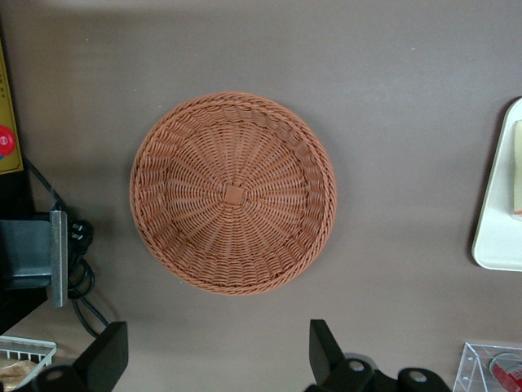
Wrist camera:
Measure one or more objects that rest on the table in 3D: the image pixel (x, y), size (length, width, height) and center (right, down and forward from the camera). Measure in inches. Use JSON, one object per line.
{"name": "brown wicker basket", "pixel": [232, 193], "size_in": [11.1, 11.1, 2.1], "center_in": [-1.6, 0.0, 18.5]}

